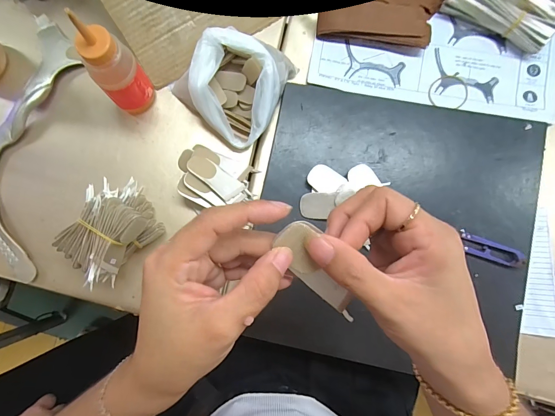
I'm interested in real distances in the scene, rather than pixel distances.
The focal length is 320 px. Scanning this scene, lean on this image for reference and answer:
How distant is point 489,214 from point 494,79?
171 millimetres

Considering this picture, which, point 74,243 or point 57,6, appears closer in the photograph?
point 74,243

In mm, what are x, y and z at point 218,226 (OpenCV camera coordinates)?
(-31, 9, 160)

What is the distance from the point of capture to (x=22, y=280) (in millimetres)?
356

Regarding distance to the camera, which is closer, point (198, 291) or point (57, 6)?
point (198, 291)

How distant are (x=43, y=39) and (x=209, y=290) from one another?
1.407 feet

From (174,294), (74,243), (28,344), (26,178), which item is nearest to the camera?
(174,294)

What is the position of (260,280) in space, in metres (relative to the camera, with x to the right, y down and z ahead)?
(-0.010, 0.038, 0.168)

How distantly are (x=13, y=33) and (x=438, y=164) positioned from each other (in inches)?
22.38

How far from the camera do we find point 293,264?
192 mm

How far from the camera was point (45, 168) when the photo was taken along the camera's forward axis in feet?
1.249

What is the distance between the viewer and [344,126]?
38.5cm

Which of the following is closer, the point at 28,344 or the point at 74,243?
the point at 74,243

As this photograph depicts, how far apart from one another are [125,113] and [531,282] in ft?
1.737

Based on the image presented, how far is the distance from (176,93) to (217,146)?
86 mm

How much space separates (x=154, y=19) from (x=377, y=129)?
298 mm

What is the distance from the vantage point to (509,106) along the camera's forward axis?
41.5cm

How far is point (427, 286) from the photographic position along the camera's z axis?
0.578ft

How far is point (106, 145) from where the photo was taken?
38.6 centimetres

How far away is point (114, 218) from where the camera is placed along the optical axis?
0.312 meters

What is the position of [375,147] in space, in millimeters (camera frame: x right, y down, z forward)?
(112, -71, 385)

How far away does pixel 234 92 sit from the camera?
0.377 metres

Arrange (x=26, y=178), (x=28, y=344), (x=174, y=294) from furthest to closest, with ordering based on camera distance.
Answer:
(x=28, y=344)
(x=26, y=178)
(x=174, y=294)
